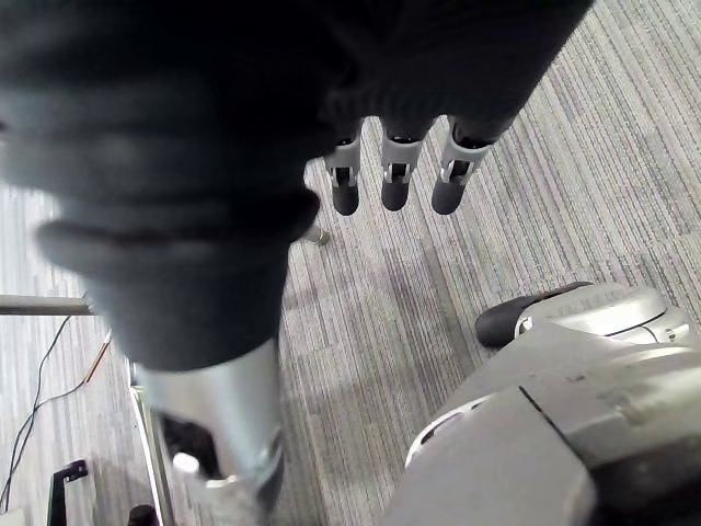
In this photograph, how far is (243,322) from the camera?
0.258 ft

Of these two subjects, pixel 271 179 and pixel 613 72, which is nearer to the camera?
pixel 271 179

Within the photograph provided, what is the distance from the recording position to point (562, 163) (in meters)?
0.553

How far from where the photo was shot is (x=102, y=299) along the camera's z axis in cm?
6.7

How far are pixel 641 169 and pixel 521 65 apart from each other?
2.082ft

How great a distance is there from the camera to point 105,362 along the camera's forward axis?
0.998 metres

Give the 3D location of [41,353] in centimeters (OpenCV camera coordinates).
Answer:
(-105.5, 27.0, 115.2)

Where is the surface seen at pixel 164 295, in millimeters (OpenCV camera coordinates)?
(-35, 4, 66)

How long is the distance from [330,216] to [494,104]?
655mm

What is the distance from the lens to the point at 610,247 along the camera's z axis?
1.711 ft

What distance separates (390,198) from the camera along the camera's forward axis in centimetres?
19.5

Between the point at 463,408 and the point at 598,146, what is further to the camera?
the point at 598,146

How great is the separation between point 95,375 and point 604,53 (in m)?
1.448

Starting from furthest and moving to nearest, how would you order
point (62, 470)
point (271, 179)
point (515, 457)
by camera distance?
point (62, 470)
point (515, 457)
point (271, 179)

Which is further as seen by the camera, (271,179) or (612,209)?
(612,209)

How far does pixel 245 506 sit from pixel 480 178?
0.618 m

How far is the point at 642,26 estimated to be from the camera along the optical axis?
517 mm

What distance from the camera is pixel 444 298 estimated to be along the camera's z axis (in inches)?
24.09

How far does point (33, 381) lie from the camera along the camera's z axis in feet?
3.820

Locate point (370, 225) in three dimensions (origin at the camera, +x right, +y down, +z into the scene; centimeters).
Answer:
(5.9, -10.5, 68.2)

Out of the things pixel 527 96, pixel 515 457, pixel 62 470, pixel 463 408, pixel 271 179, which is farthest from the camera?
pixel 62 470

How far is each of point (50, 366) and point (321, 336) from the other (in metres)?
1.046

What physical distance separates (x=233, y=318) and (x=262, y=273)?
1.4cm
